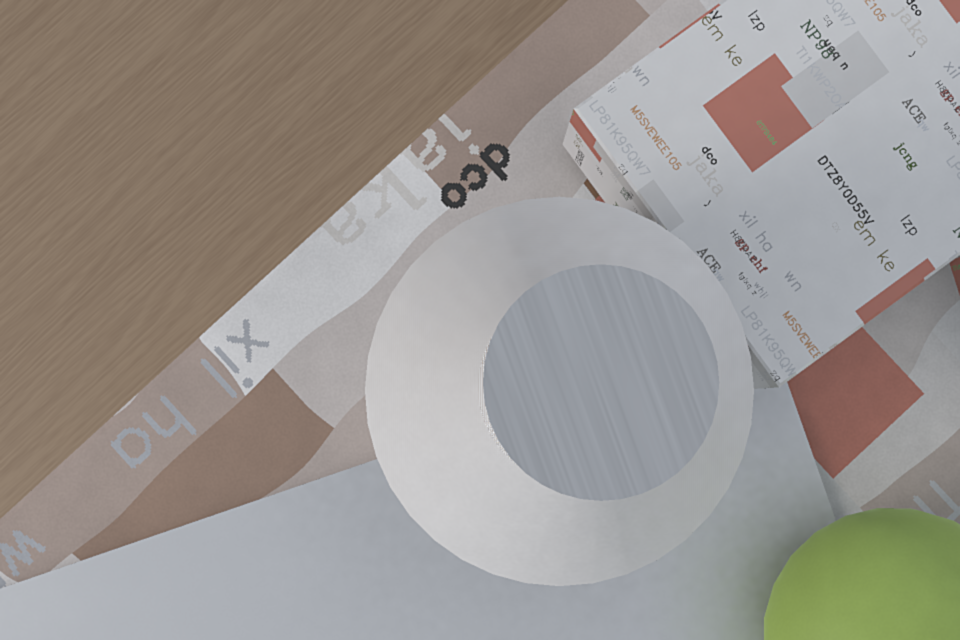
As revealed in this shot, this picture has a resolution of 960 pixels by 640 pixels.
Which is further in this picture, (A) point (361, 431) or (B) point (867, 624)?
(A) point (361, 431)

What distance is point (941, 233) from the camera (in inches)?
17.78

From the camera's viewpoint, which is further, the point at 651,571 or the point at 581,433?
the point at 651,571

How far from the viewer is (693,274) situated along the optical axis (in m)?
0.318

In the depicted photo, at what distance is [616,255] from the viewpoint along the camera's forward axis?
30.0 centimetres

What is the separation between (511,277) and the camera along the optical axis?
0.291m

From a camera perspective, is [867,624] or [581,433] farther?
[867,624]

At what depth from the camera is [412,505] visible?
0.322 m

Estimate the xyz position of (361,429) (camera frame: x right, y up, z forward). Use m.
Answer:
(-0.036, -0.034, 0.515)

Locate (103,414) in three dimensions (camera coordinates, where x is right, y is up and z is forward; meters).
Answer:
(-0.312, -0.078, 1.392)

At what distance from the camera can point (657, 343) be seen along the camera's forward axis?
21.3 cm

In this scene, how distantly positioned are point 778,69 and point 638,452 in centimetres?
26.3

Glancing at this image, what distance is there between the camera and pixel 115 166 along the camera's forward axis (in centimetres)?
140.2

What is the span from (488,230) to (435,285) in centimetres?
1.6

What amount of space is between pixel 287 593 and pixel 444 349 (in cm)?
23.7

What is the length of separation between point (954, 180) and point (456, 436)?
0.715ft

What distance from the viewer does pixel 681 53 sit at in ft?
1.490
